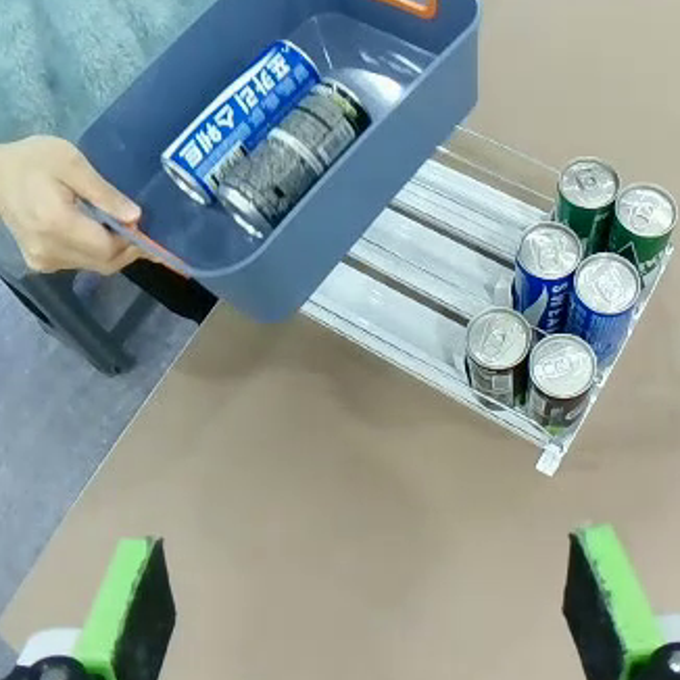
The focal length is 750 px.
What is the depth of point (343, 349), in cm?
72.1
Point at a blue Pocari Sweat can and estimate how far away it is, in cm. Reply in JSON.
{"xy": [276, 82], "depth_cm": 55.9}
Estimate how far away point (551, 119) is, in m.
0.791
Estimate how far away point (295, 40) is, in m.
0.653
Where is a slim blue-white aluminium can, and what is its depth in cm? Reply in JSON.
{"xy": [549, 245], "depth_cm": 57.6}
